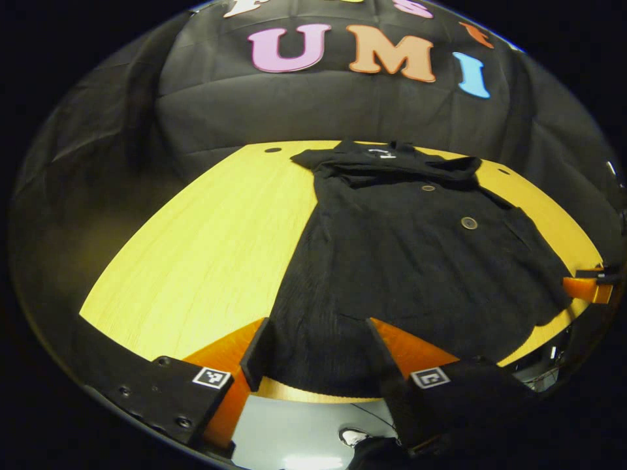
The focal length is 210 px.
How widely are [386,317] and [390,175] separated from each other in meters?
0.26

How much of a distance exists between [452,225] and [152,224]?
43.3cm

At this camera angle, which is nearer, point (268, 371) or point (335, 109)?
point (268, 371)

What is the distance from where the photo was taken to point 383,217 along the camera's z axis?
0.23 meters

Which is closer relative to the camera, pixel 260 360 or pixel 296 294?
pixel 260 360

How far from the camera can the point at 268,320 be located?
129mm

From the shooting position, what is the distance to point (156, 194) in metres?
0.61

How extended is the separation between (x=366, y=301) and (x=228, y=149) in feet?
2.59

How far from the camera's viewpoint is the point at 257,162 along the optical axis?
1.545 feet

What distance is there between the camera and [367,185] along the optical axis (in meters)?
0.30

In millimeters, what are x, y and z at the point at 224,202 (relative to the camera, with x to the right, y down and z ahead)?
(-140, -59, 300)

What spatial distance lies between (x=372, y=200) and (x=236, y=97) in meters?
0.69

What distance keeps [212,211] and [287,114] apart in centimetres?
56.1

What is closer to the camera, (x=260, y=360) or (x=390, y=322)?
(x=260, y=360)

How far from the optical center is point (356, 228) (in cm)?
21.8

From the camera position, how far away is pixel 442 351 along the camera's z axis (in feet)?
0.26

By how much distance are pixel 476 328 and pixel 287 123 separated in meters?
0.79

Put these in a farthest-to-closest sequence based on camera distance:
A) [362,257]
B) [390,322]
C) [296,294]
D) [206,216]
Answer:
1. [206,216]
2. [362,257]
3. [296,294]
4. [390,322]

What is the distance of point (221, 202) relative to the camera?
0.30 meters

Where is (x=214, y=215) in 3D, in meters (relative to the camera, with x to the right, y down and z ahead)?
(-0.138, -0.031, 0.265)

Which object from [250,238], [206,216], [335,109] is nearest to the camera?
[250,238]

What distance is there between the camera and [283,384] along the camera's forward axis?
0.326ft

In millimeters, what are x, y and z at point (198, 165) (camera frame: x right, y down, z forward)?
(-481, -331, 725)
